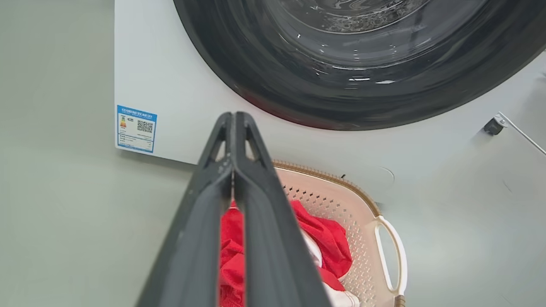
The real width of the blue-edged sticker is roughly 7.4 cm.
Checking the laundry basket against the washing machine, the farther from the camera turns out to be the laundry basket.
From where the picture was taken, the blue-edged sticker is about 56.5 cm away.
